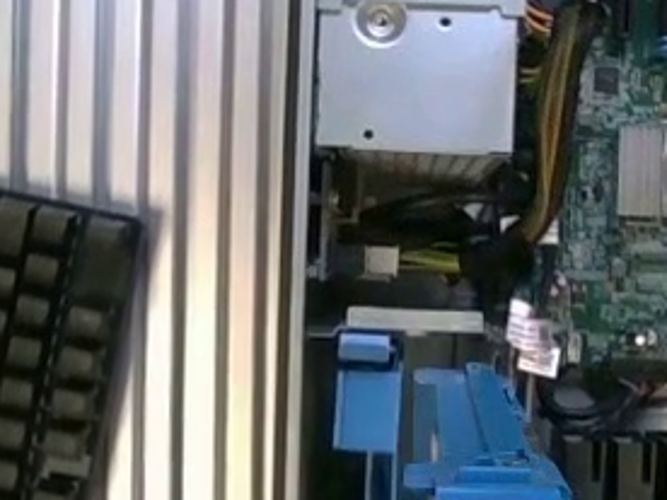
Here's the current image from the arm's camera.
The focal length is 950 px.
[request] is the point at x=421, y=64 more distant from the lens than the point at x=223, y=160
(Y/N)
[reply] N
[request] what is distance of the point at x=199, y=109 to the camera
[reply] 18.9in
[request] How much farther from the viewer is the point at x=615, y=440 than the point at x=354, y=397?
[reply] 2.4in
